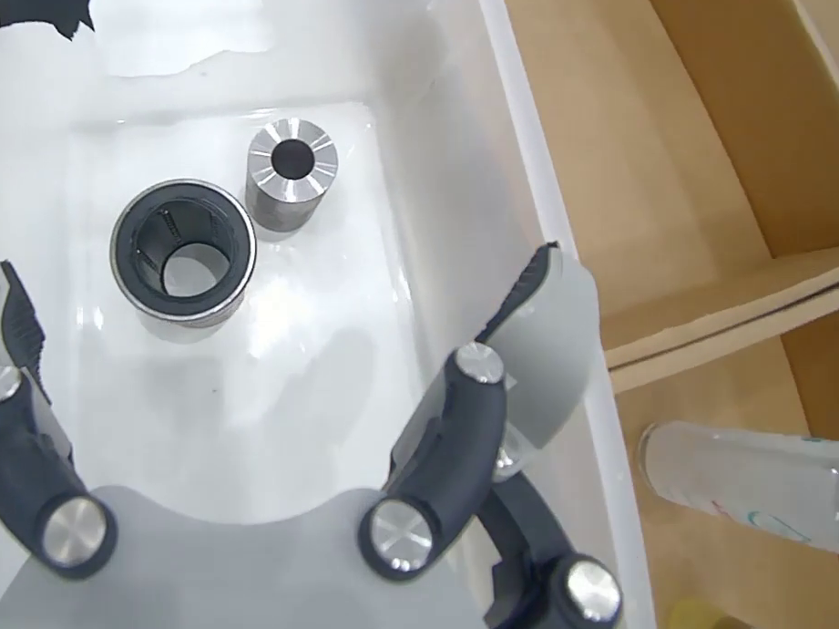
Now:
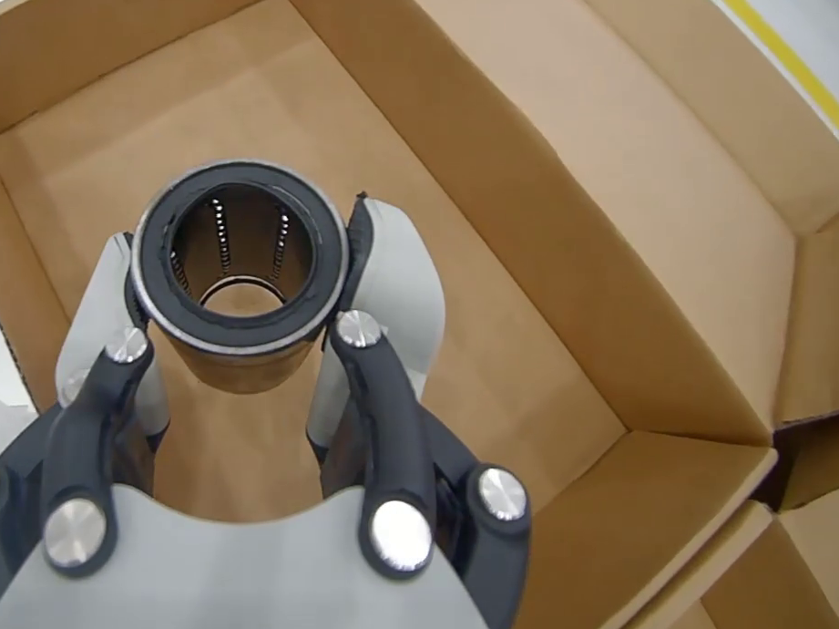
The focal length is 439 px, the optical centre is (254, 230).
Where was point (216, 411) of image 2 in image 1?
hidden
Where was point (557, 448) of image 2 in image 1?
[724, 249]
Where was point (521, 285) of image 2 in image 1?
[719, 130]
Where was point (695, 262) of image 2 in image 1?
out of view
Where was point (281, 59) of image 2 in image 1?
out of view
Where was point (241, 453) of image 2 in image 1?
hidden
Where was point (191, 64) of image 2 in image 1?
out of view
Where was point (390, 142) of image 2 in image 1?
out of view
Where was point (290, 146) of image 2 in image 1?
out of view
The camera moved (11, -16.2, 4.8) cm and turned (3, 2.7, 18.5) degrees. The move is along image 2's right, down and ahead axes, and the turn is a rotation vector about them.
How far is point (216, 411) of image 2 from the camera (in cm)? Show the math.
In image 1: hidden, so can't triangulate
Depth ≈ 20.0 cm
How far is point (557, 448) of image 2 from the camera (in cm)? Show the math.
In image 1: (724, 249)
Lens distortion: too large to triangulate
Depth ≈ 19.1 cm
